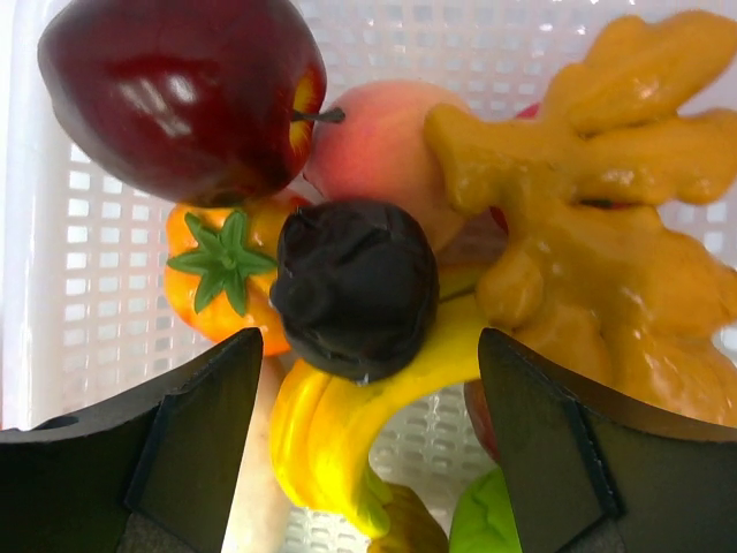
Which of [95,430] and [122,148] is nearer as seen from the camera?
[95,430]

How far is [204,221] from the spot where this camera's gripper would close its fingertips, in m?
0.083

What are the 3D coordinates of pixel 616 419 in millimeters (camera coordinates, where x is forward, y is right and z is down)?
(74, 40, 23)

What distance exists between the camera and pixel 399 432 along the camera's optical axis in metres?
0.238

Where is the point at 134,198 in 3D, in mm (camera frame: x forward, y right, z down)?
(186, -100, -34)

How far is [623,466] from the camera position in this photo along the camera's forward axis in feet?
0.210

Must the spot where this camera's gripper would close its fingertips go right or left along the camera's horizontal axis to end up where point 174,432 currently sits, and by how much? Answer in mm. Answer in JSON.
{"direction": "left", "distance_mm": 36}

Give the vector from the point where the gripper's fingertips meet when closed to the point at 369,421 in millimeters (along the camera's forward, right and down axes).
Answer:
(18, 0, 33)

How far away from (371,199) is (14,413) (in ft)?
0.515

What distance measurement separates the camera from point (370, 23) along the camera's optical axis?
0.165m

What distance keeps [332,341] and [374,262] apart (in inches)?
1.06

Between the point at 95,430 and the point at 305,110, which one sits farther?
the point at 305,110

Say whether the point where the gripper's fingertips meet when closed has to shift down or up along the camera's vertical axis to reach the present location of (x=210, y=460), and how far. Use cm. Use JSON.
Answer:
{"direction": "down", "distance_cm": 2.2}

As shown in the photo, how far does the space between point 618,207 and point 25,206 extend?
0.200 metres

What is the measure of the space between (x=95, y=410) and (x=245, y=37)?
0.328ft

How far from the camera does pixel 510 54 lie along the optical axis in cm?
16.7

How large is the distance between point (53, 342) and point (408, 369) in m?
0.135

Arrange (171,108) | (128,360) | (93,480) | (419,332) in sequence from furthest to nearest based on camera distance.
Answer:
1. (128,360)
2. (419,332)
3. (171,108)
4. (93,480)

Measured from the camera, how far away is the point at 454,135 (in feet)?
0.462

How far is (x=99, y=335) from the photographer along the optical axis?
7.22 inches

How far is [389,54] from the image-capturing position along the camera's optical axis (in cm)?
17.5

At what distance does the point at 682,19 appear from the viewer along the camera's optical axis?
0.127 meters

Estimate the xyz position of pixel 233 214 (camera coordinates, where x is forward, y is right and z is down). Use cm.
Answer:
(17.4, -5.4, -2.6)

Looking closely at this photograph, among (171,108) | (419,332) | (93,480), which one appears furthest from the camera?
(419,332)

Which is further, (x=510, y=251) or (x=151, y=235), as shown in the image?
(x=151, y=235)

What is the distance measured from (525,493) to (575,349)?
0.048 m

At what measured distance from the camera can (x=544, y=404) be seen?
0.308 ft
